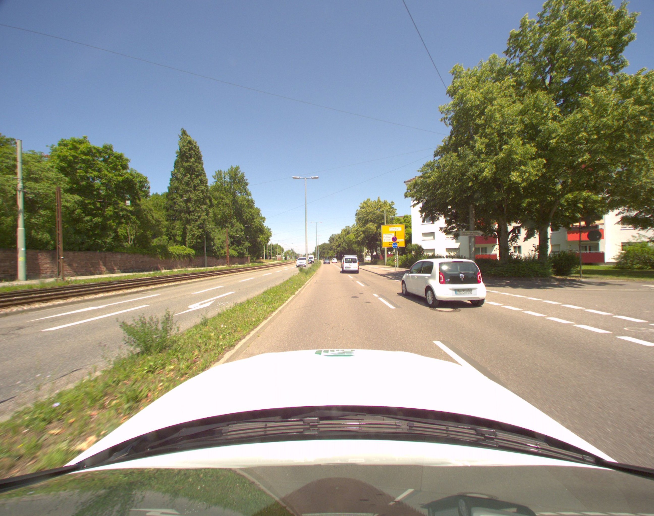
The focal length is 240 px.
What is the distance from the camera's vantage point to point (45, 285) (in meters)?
15.0

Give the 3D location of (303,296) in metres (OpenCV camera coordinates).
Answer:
(-1.10, 1.54, 9.45)

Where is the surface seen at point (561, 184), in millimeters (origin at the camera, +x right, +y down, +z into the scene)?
(11610, -3594, 12349)

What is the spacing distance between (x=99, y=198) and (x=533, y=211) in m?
39.9

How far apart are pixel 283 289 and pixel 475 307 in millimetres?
6683

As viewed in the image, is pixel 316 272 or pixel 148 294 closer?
pixel 148 294

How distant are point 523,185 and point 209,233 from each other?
46388 mm

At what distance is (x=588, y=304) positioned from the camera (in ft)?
24.5

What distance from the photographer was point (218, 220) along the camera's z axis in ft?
215

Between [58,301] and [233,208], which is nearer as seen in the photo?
[58,301]

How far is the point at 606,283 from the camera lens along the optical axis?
12215mm

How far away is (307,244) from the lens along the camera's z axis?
861 inches

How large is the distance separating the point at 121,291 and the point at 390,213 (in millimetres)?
47119

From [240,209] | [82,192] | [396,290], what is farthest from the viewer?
[240,209]

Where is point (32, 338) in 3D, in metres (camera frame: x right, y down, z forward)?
(-6.00, 1.62, 4.91)

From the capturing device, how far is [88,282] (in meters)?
17.8

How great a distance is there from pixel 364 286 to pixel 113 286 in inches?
582

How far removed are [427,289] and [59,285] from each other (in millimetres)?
22118

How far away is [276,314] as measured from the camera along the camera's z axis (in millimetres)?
6444

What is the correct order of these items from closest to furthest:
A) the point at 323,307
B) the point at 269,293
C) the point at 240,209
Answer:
the point at 323,307, the point at 269,293, the point at 240,209

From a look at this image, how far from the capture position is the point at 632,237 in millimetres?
27847

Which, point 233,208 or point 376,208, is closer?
point 376,208

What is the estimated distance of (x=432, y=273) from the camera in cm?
746
